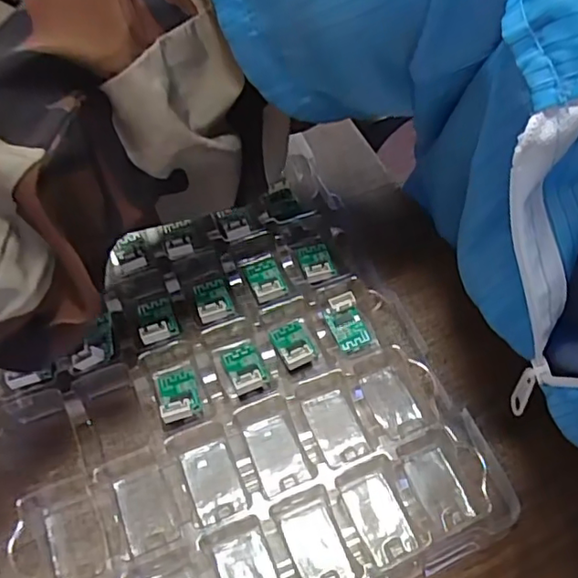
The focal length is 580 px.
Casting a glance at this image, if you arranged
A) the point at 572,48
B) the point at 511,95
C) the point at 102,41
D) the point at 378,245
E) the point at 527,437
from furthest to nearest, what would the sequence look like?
the point at 378,245
the point at 527,437
the point at 102,41
the point at 511,95
the point at 572,48

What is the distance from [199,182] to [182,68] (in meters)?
0.050

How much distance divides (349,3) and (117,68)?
3.24 inches

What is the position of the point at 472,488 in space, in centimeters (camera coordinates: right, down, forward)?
(8.1, 8.8, 23.8)

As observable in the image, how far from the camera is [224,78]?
0.252 metres

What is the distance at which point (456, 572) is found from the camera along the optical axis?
0.229m

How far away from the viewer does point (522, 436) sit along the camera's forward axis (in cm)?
25.9

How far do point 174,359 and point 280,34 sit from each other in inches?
6.13

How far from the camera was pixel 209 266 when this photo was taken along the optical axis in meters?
0.314

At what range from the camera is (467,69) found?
220 millimetres

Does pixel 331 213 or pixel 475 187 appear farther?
pixel 331 213

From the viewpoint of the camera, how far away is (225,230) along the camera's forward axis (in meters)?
0.326

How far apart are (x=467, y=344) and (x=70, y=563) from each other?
207mm

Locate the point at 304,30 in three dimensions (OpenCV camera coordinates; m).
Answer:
(0.007, -0.094, 0.224)

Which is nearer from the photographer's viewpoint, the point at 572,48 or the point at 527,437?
the point at 572,48

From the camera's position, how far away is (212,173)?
26.7 centimetres

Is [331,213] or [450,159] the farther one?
[331,213]

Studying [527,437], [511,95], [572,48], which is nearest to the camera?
[572,48]

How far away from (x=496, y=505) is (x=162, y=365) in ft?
0.562

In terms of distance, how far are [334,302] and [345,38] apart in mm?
124

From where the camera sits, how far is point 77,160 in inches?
8.20

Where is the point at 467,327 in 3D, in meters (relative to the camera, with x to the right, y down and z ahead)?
(0.095, 0.021, 0.297)

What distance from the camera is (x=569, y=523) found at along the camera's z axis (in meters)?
0.235
